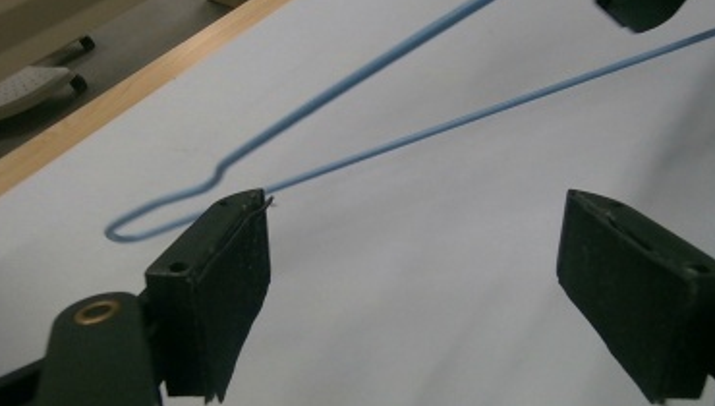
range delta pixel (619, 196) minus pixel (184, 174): -82mm
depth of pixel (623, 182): 230mm
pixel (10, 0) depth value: 1056mm
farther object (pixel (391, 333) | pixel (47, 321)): pixel (47, 321)
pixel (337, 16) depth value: 405mm
